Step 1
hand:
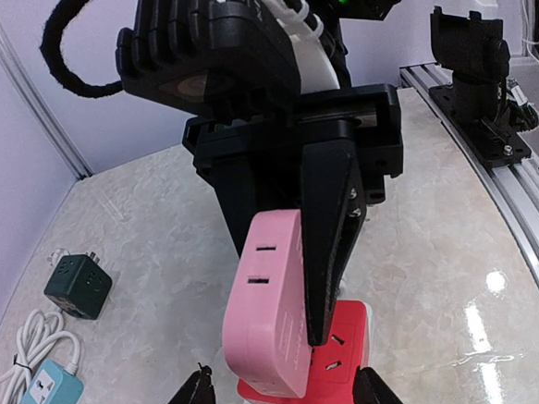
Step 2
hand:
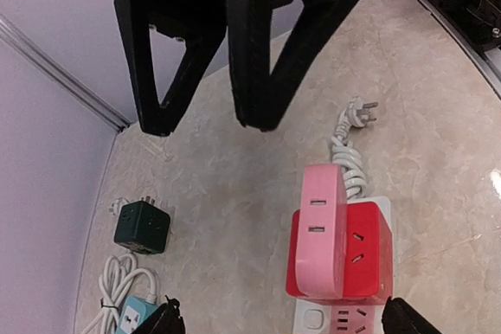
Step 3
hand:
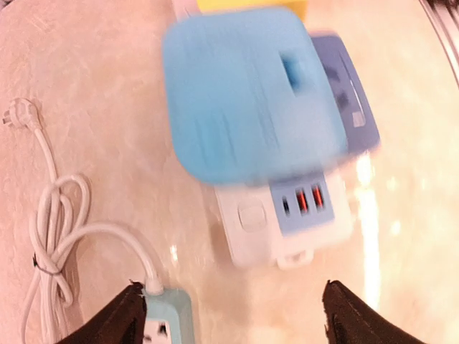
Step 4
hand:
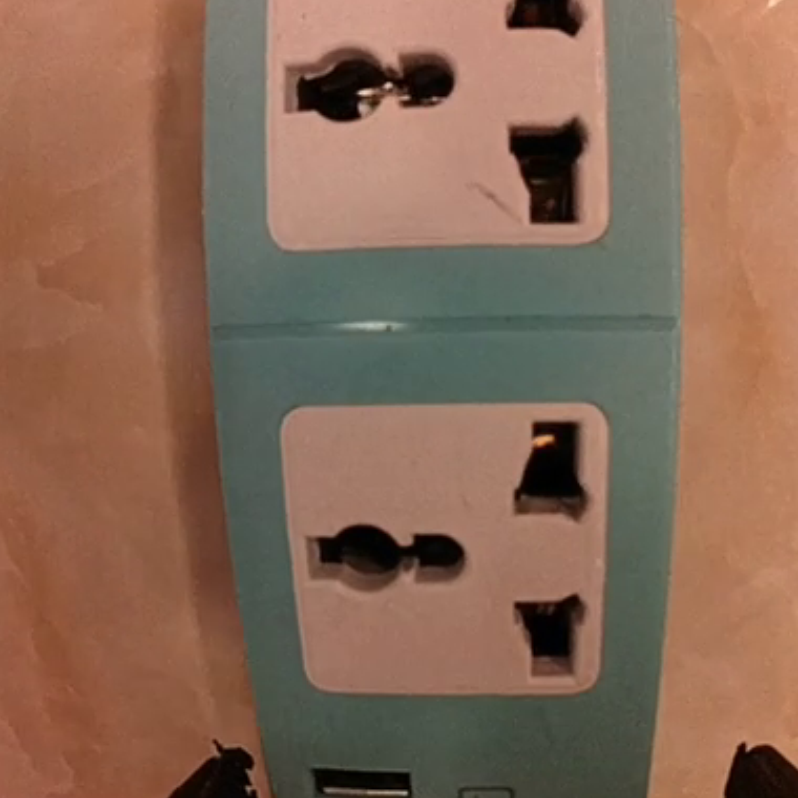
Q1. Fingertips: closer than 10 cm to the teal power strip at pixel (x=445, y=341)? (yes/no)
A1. yes

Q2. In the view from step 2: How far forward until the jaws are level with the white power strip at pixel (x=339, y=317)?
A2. 7.6 cm

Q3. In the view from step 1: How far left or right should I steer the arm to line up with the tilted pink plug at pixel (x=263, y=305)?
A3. left 0.5 cm

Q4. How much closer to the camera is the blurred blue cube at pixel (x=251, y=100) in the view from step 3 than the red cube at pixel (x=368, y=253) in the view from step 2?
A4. 9.2 cm

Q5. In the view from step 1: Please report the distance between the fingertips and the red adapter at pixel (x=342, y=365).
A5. 5.8 cm

